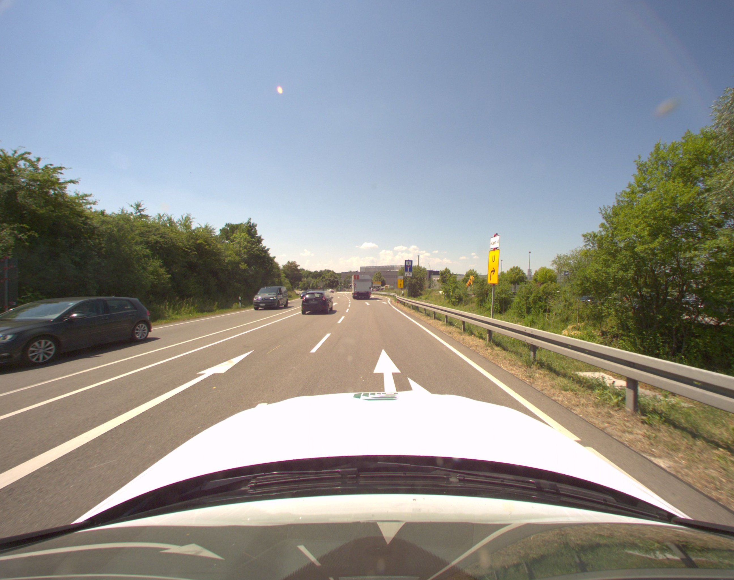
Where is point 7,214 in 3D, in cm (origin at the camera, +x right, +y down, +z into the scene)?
(-1496, -299, 1126)

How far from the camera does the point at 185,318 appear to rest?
51.7 feet

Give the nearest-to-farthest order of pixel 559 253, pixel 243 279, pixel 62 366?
pixel 62 366 → pixel 243 279 → pixel 559 253

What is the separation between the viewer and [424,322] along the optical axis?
1197 centimetres

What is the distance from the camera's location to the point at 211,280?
25.4m

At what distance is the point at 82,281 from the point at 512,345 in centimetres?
1887

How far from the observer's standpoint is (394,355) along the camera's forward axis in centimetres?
643

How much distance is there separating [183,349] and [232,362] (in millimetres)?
2410

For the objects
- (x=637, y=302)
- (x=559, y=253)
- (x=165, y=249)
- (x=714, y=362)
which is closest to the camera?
(x=714, y=362)

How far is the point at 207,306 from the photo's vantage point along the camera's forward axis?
2190 centimetres

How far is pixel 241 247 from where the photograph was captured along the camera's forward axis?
3411cm

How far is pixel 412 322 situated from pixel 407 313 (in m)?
4.69

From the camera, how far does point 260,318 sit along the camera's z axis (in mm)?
15016

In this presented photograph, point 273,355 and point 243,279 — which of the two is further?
point 243,279

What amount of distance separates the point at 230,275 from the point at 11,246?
20081mm

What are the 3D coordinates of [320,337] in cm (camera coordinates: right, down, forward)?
(-165, 155, 877)

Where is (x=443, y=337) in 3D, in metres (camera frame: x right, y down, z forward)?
(2.20, 1.50, 8.52)

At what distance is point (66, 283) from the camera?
1272 cm

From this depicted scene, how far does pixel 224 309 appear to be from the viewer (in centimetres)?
2282

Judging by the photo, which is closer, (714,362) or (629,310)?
(714,362)

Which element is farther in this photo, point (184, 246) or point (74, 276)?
point (184, 246)

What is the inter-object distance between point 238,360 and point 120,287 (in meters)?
14.7

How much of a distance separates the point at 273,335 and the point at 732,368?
59.6 ft
